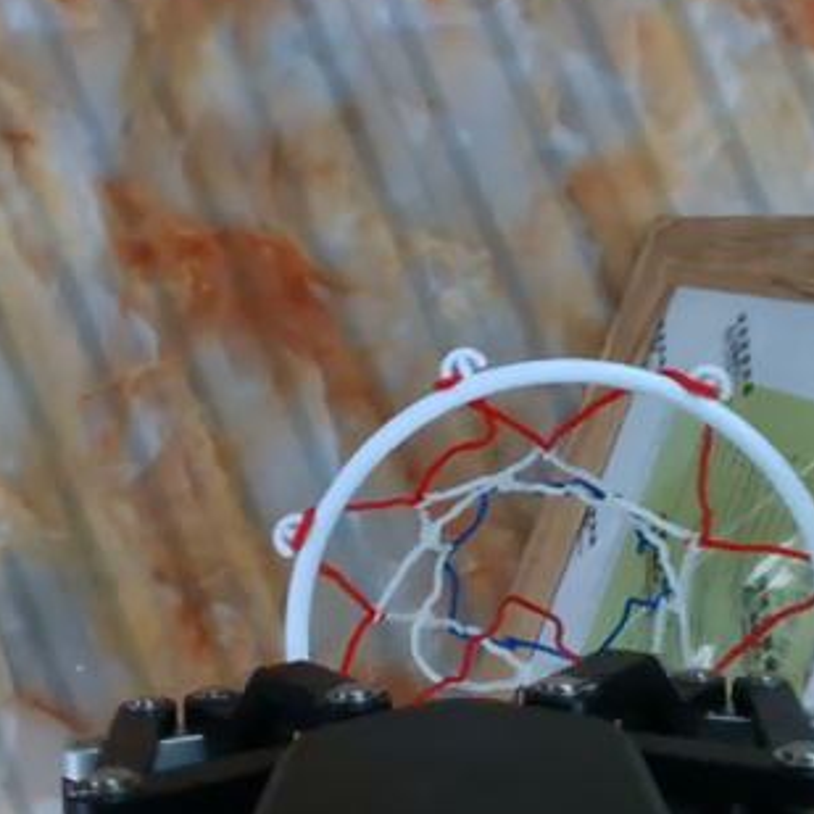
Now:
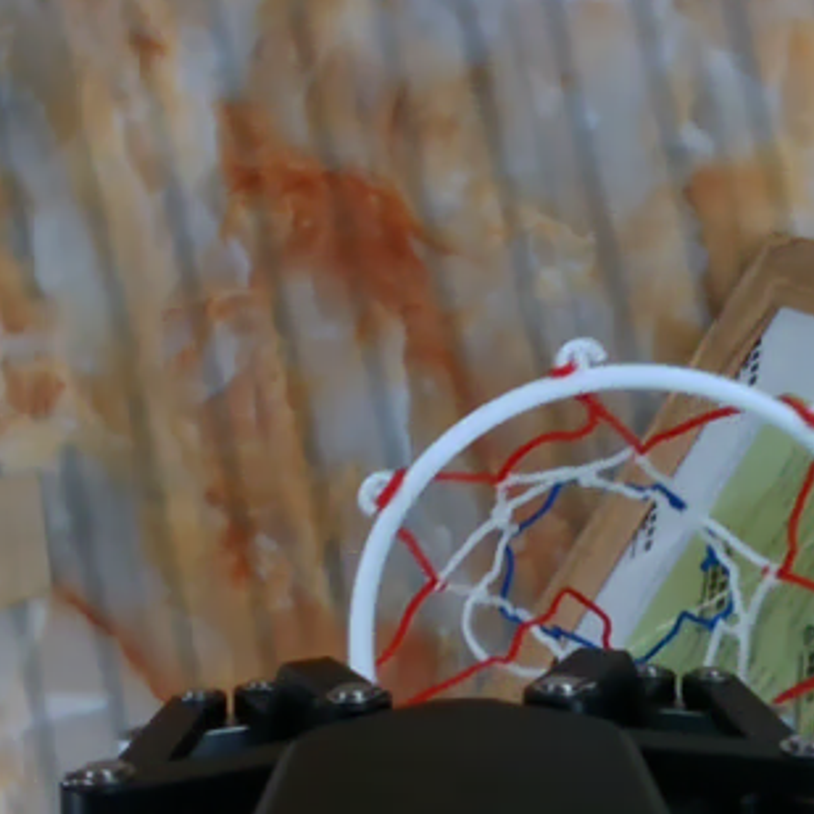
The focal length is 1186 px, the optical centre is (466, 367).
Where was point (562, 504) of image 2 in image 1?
[499, 515]
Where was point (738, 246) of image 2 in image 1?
[628, 236]
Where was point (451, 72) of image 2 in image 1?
[322, 116]
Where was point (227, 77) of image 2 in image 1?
[102, 157]
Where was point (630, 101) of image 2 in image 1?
[499, 114]
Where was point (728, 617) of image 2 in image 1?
[668, 595]
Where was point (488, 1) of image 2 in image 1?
[345, 41]
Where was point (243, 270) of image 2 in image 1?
[151, 343]
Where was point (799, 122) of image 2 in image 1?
[663, 107]
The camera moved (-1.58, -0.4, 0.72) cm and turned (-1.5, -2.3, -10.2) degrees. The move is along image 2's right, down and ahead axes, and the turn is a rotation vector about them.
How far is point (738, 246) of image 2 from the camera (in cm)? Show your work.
Match in image 1: (628, 236)
Lens distortion: small
Without the rotation = (628, 236) rotated by (1.5, 2.3, 10.2) degrees = (701, 239)
Parallax in x = 701 − 738 = -37 px
Pixels from centre = 701 − 466 = 235 px
Depth = (focal length × move right − pixels from centre × move ahead) / parallax = (1186 × (-1.58) − 235 × 0.72) / (-37) = (-1873.88 − 169.2) / (-37) = -2043.08 / (-37) = 55.2 cm
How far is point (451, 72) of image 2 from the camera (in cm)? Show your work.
Match in image 1: (322, 116)
Lens distortion: small
Without the rotation = (322, 116) rotated by (1.5, 2.3, 10.2) degrees = (419, 67)
Parallax in x = 419 − 451 = -32 px
Pixels from centre = 419 − 466 = -47 px
Depth = (focal length × move right − pixels from centre × move ahead) / parallax = (1186 × (-1.58) − (-47) × 0.72) / (-32) = (-1873.88 − (-33.84)) / (-32) = -1840.04 / (-32) = 57.5 cm
